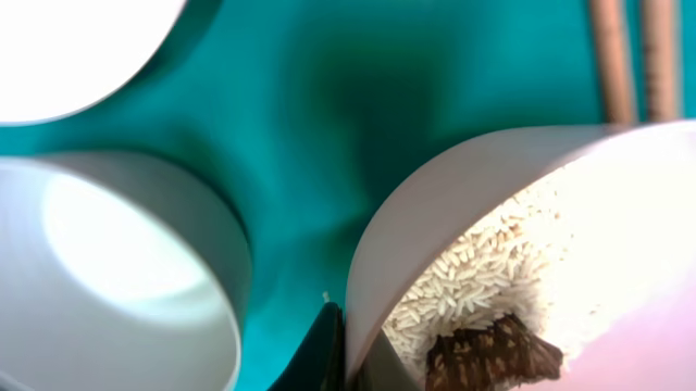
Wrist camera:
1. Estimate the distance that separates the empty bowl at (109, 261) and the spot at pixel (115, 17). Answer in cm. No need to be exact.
11 centimeters.
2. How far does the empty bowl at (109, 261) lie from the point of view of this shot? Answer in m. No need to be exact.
0.16 meters.
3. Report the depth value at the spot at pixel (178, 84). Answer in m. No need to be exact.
0.13 meters.
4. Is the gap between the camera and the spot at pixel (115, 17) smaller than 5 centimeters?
No.
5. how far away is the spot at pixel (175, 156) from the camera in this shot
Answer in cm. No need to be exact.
14 centimeters.
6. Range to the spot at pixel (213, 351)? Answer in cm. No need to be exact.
16 centimeters.
